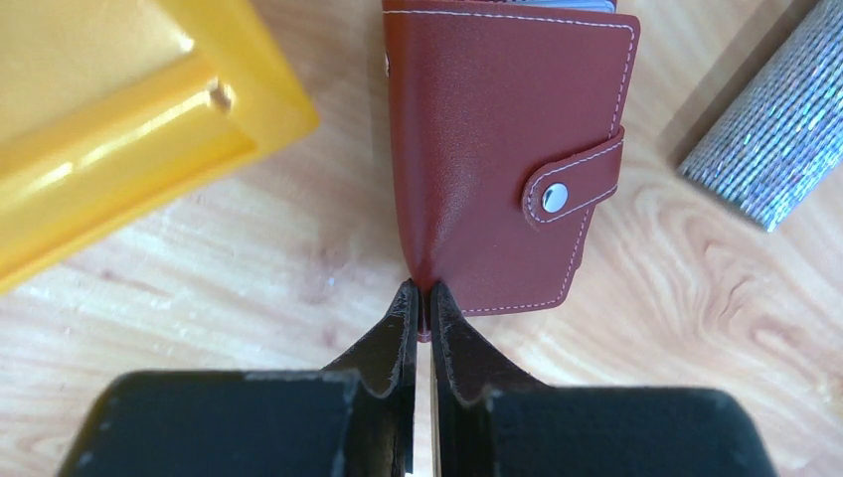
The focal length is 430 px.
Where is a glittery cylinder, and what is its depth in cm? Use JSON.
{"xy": [767, 151], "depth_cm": 13.9}
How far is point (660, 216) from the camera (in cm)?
18.2
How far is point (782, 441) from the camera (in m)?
0.315
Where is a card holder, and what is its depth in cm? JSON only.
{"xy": [510, 72], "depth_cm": 11.7}
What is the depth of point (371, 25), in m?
0.122
